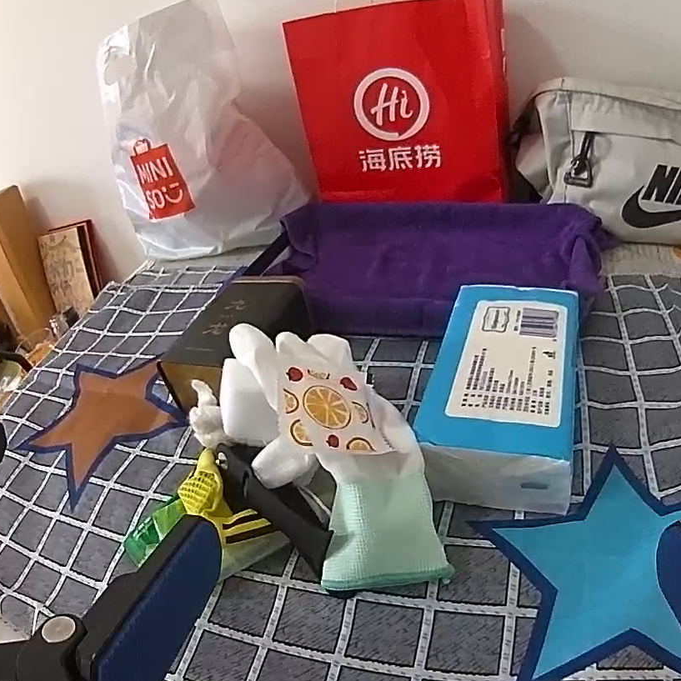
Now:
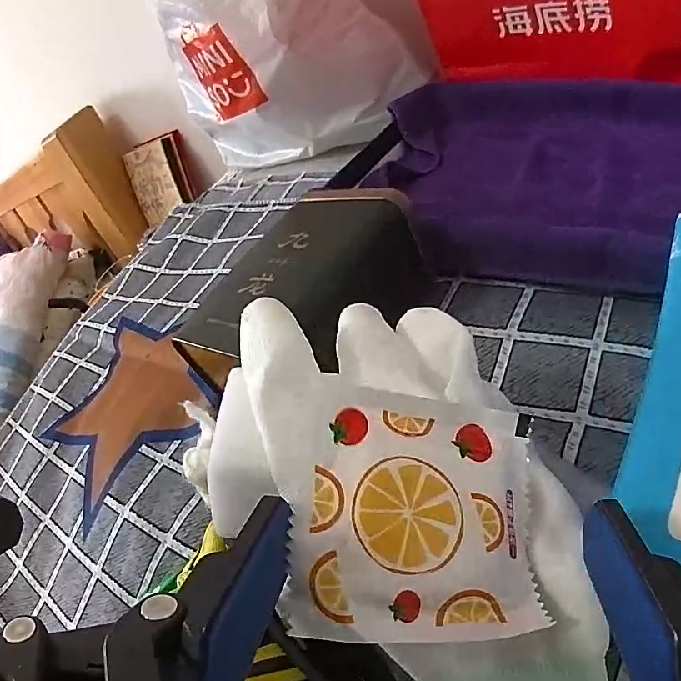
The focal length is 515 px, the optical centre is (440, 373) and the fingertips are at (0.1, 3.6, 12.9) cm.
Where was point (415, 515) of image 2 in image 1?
[330, 407]
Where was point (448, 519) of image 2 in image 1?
[343, 409]
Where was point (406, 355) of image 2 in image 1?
[315, 351]
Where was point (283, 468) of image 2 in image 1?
[269, 391]
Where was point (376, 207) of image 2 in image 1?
[284, 287]
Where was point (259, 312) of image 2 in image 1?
[243, 330]
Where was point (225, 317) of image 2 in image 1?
[199, 345]
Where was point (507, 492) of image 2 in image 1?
[366, 403]
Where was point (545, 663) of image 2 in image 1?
[397, 476]
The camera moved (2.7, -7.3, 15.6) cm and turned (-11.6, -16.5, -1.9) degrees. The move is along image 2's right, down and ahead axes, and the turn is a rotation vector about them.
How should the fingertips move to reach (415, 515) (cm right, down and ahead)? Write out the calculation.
Same point in image 1: (330, 407)
Lens distortion: small
Corrected for the turn = (330, 407) rotated by (11.6, 16.5, 1.9) degrees = (481, 301)
Shift in y = 301 - 515 = -214 px
Pixels from centre = 301 - 373 = -72 px
Depth = (focal length · move down - pixels from centre · move ahead) / shift = (515 · (-7.3) - (-72) · 15.6) / (-214) = (-3759.5 - (-1123.2)) / (-214) = -2636.3 / (-214) = 12.3 cm
Right of the camera = (x - centre x) · depth / focal length = (415 - 440) · 12.3 / 515 = -0.6 cm
Down from the camera = (y - centre y) · depth / focal length = (515 - 373) · 12.3 / 515 = 3.4 cm
Offset = (right, down, depth) - fingertips = (-0.6, 3.4, 12.3) - (0.1, 3.6, 12.9) = (-0.7, -0.2, -0.6) cm
Would the fingertips close on that exact spot? yes
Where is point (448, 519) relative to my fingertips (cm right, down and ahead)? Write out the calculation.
Same point in image 1: (343, 409)
Lens distortion: small
Corrected for the turn = (343, 409) rotated by (11.6, 16.5, 1.9) degrees = (494, 303)
Shift in y = 303 - 519 = -216 px
Pixels from centre = 303 - 373 = -70 px
Depth = (focal length · move down - pixels from centre · move ahead) / shift = (515 · (-7.3) - (-70) · 15.6) / (-216) = (-3759.5 - (-1092)) / (-216) = -2667.5 / (-216) = 12.3 cm
Right of the camera = (x - centre x) · depth / focal length = (448 - 440) · 12.3 / 515 = 0.2 cm
Down from the camera = (y - centre y) · depth / focal length = (519 - 373) · 12.3 / 515 = 3.5 cm
Offset = (right, down, depth) - fingertips = (0.2, 3.5, 12.3) - (0.1, 3.6, 12.9) = (0.1, -0.1, -0.6) cm
Would the fingertips close on that exact spot? yes
